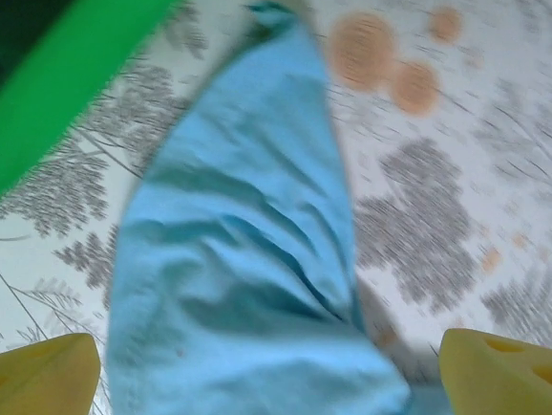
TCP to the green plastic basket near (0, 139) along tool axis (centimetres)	1.3
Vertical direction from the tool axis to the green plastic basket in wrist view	up
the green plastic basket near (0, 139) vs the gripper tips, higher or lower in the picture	higher
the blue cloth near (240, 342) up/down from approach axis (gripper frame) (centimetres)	8.0 down
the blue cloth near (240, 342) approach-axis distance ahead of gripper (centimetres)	8.1
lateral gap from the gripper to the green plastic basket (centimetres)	6.1 to the left
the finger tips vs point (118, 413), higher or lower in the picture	higher
